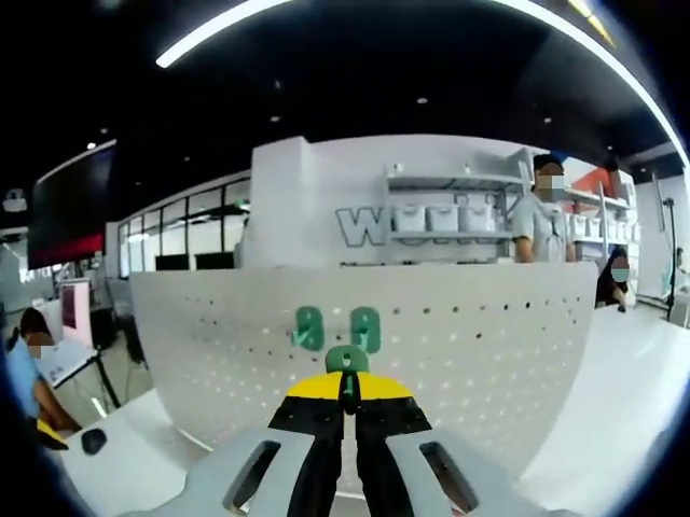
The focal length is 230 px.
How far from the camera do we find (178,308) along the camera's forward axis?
0.248 m

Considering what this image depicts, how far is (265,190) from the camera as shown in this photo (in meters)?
2.614

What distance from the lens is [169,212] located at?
3.762m

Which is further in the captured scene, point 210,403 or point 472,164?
point 472,164

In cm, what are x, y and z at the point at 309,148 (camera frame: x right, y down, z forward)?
(-51.3, -155.6, 267.2)

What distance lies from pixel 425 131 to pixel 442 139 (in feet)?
0.786

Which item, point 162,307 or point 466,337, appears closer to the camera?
point 466,337

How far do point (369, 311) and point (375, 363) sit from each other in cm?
5.1

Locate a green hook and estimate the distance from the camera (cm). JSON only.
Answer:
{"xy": [347, 360], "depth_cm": 12.4}

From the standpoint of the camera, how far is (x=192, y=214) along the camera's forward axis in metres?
3.664

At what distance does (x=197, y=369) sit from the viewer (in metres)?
0.253

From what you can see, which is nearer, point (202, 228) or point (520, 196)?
point (520, 196)

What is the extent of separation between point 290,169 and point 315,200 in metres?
0.509

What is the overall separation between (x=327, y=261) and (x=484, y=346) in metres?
2.651

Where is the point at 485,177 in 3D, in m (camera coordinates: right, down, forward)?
(1.390, -0.917, 1.901)

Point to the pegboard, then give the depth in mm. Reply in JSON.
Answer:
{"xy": [484, 345], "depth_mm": 176}

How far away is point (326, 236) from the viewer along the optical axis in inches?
109.00

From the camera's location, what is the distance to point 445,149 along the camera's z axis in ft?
7.787

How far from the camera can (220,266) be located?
10.450 ft
